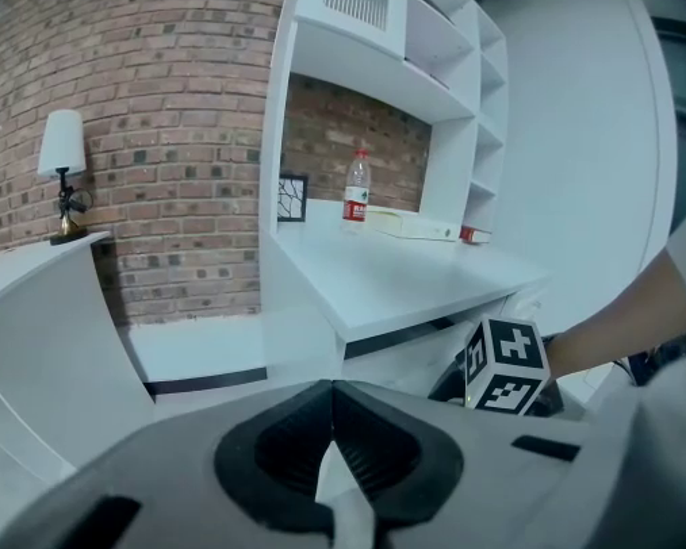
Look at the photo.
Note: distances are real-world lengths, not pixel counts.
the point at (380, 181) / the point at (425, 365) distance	782 mm.
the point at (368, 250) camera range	403 mm.
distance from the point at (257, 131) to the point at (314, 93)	256 mm.
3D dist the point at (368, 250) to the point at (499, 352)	288 mm.
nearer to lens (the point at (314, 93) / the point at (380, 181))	The point at (314, 93).
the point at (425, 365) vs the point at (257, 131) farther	The point at (257, 131).
